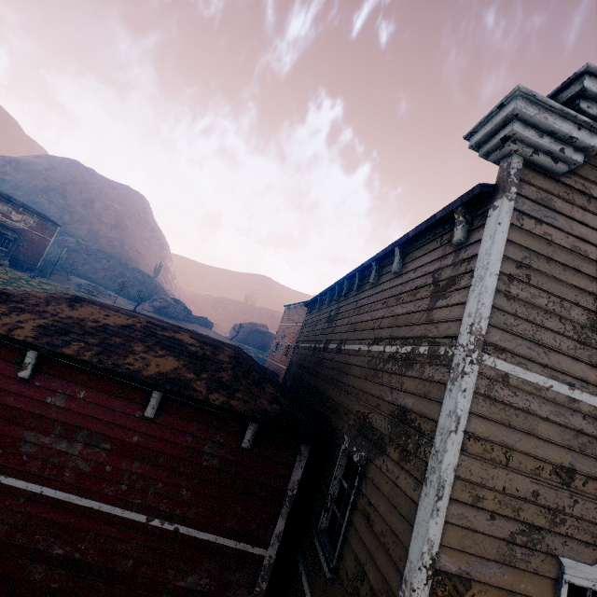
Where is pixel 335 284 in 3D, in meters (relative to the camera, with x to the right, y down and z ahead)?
(1.23, -0.48, 9.94)

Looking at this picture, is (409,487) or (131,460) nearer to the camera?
(409,487)

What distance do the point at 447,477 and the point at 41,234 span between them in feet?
165

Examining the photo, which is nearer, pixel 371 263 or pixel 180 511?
pixel 180 511

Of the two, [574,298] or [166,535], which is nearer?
[574,298]

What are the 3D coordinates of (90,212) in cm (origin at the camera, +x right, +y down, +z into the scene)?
(-4723, -1955, 6762)

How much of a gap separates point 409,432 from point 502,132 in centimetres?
391

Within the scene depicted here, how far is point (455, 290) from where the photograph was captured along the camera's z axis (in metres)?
3.87

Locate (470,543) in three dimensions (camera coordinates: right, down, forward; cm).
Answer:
(171, 243, 296)

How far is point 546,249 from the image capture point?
11.9 feet

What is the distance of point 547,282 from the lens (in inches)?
141

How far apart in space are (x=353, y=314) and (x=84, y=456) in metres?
6.07

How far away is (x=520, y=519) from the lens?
3078mm

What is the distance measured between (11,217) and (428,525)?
49183mm

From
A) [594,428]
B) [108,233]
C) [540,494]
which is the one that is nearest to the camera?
[540,494]

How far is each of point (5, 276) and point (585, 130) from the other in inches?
1571

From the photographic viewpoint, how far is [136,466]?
5121mm

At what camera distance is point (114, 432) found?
16.9 feet

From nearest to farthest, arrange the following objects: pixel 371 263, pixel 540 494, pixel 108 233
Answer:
1. pixel 540 494
2. pixel 371 263
3. pixel 108 233

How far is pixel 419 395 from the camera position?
12.4 feet

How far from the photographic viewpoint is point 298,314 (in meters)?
28.3

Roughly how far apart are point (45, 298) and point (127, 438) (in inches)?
149

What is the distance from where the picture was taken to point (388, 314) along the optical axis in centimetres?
556
